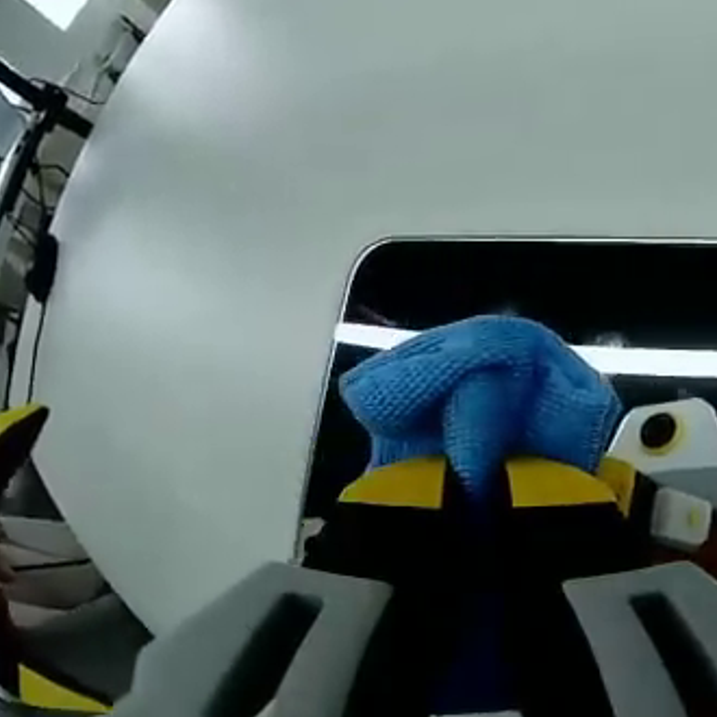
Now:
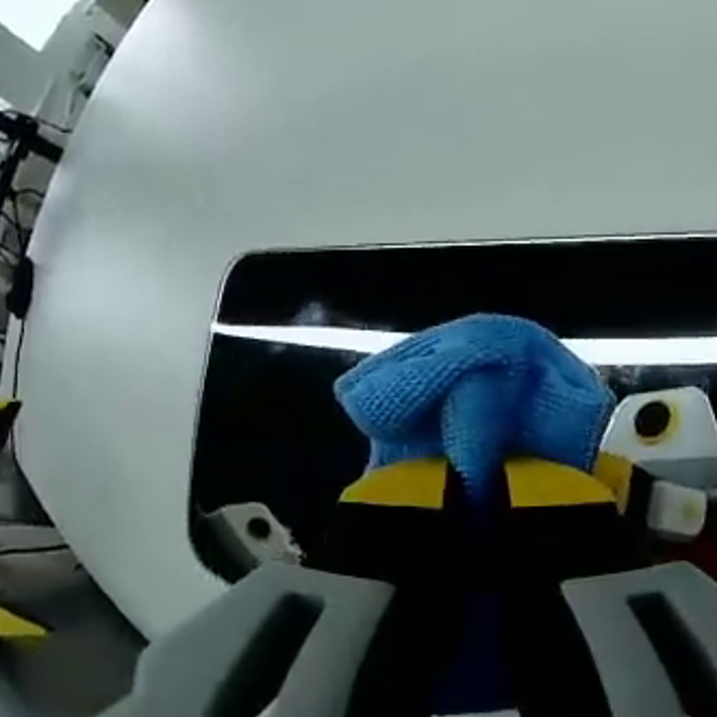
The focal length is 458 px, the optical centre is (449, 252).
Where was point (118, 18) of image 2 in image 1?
[148, 1]
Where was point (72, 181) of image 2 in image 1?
[100, 160]
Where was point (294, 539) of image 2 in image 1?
hidden
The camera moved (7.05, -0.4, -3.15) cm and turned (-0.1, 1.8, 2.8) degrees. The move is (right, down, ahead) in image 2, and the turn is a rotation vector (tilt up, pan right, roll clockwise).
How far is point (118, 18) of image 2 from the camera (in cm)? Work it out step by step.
In image 1: (148, 1)
Lens distortion: too large to triangulate
Estimated depth ≈ 314.4 cm
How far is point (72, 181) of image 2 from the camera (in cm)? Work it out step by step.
In image 1: (100, 160)
Lens distortion: too large to triangulate
Estimated depth ≈ 44.8 cm
